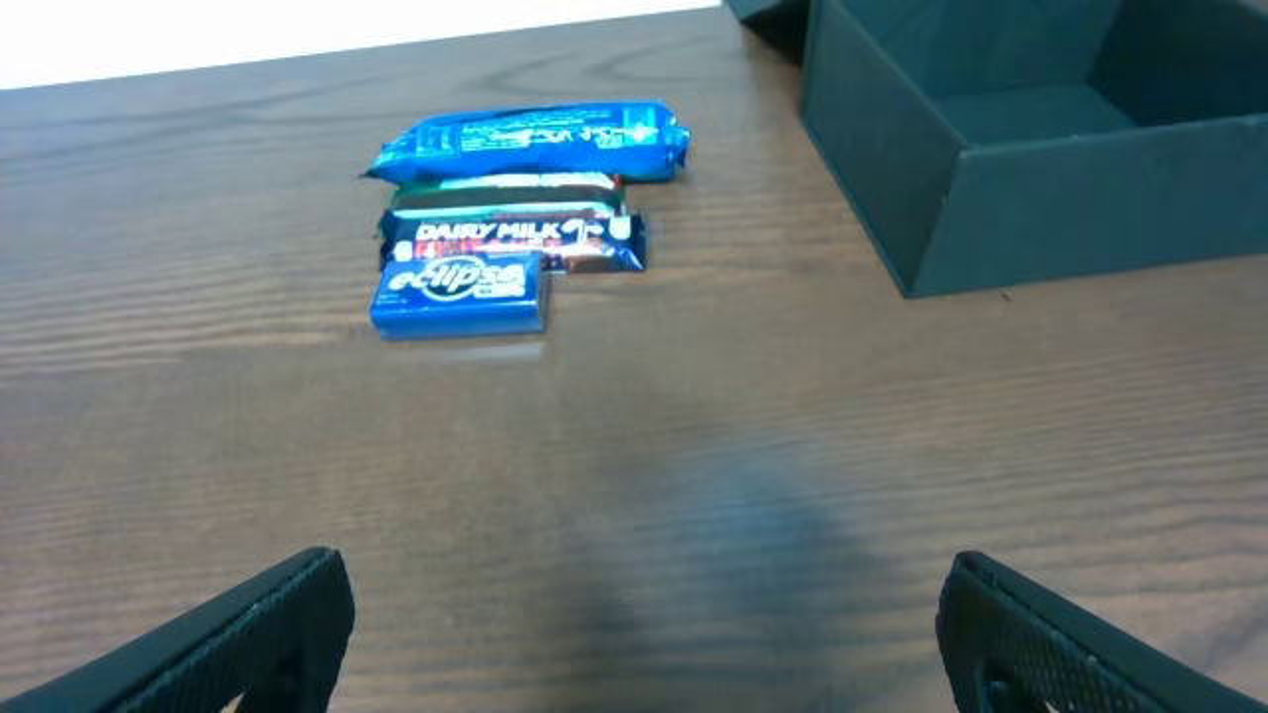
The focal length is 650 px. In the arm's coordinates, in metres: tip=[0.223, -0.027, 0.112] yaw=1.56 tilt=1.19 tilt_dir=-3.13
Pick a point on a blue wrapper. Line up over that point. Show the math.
Blue wrapper: at (460, 296)
Going straight down, the gripper lands: below the image
Offset right in the image ≈ -0.087 m
Offset up in the image ≈ 0.180 m
Image right, in the arm's axes = (cos(yaw), sin(yaw)) = (cos(1.56), sin(1.56)) = (0.011, 1.000)
Image up, in the arm's axes = (-sin(yaw), cos(yaw)) = (-1.000, 0.011)
Move = offset right * image right + offset up * image up = -0.087 * (0.011, 1.000) + 0.180 * (-1.000, 0.011) = (-0.181, -0.085) m
New position = tip + move = (0.223, -0.027) + (-0.181, -0.085) = (0.042, -0.112) m
Distance to move = sqrt((-0.181)^2 + (-0.085)^2) = 0.200 m
Lined up before moving (within 0.02 m)? 0.200 >= 0.02, so no
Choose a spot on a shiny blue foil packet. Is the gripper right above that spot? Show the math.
Shiny blue foil packet: at (615, 137)
Going straight down, the gripper lands: below the image
Offset right in the image ≈ -0.017 m
Offset up in the image ≈ 0.286 m
Image right, in the arm's axes = (cos(yaw), sin(yaw)) = (cos(1.56), sin(1.56)) = (0.011, 1.000)
Image up, in the arm's axes = (-sin(yaw), cos(yaw)) = (-1.000, 0.011)
Move = offset right * image right + offset up * image up = -0.017 * (0.011, 1.000) + 0.286 * (-1.000, 0.011) = (-0.286, -0.014) m
New position = tip + move = (0.223, -0.027) + (-0.286, -0.014) = (-0.063, -0.041) m
Distance to move = sqrt((-0.286)^2 + (-0.014)^2) = 0.286 m
Lined up (within 0.02 m)? 0.286 >= 0.02, so no
